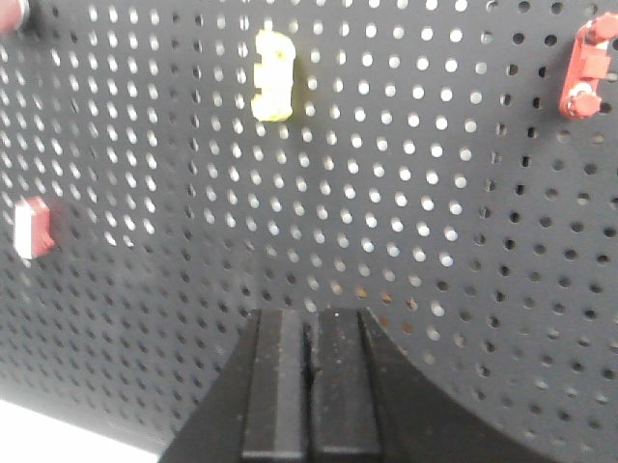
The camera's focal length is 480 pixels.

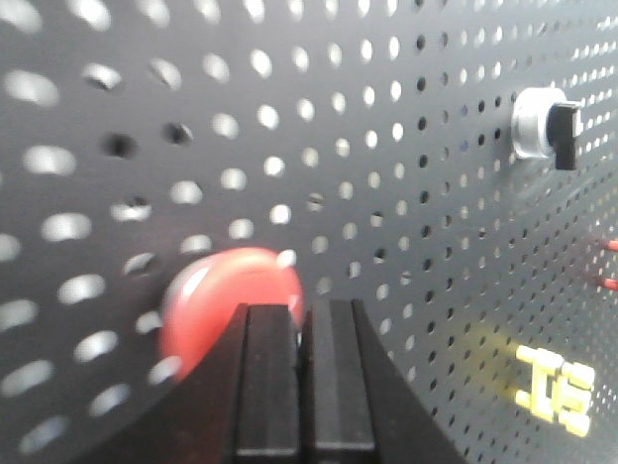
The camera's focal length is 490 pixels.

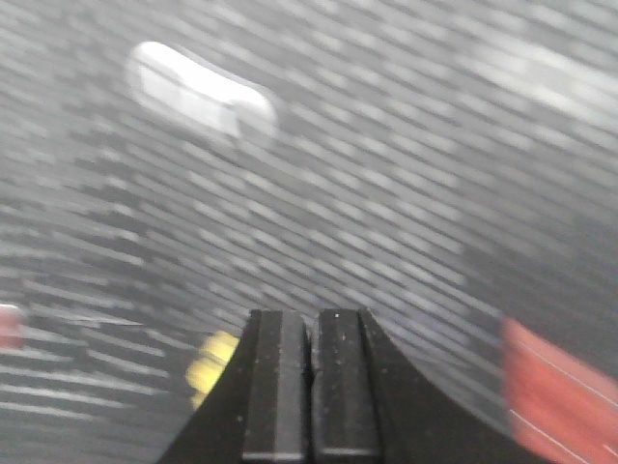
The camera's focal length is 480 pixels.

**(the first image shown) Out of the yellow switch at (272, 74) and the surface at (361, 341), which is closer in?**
surface at (361, 341)

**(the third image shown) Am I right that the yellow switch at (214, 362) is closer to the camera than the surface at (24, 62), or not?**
No

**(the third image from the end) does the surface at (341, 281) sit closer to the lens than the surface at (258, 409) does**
No

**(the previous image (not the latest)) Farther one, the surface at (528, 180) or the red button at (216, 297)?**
surface at (528, 180)

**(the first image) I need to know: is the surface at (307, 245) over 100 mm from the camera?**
Yes

